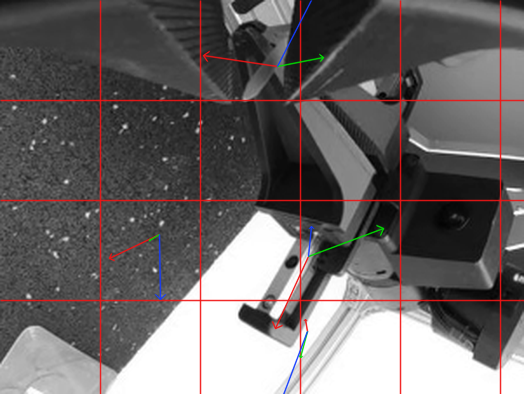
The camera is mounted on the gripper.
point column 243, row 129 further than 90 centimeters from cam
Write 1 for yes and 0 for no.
0
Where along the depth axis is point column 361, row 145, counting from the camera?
roughly 16.5 centimeters
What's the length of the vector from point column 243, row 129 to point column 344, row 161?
roughly 32.5 centimeters
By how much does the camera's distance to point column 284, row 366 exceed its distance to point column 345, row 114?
roughly 52.2 centimeters
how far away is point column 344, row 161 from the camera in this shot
roughly 14.8 centimeters
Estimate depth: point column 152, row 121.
roughly 37.8 centimeters
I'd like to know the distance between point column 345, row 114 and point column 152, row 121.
roughly 27.1 centimeters
